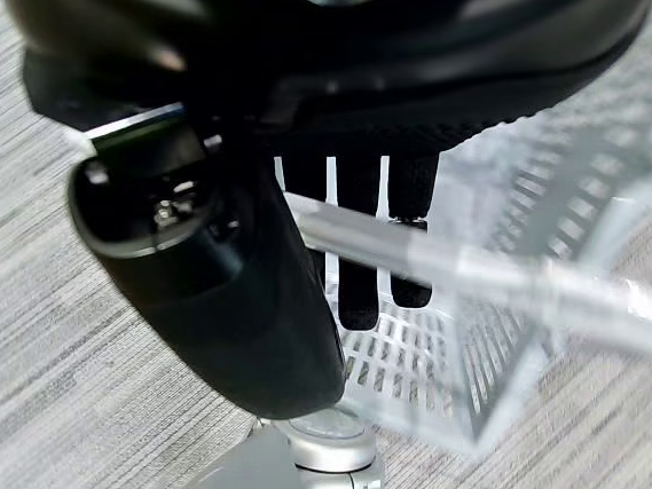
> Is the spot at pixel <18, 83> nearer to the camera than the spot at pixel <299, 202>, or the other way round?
spot at pixel <299, 202>
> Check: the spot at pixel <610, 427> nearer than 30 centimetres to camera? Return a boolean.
false
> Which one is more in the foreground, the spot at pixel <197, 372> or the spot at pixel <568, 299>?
spot at pixel <197, 372>
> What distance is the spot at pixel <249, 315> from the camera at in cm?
6.5
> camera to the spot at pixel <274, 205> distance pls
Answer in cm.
6.4
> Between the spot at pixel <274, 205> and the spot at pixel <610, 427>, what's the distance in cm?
70.7
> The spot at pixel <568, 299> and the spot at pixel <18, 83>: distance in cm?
114.4
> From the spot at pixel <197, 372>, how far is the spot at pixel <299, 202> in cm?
5.7
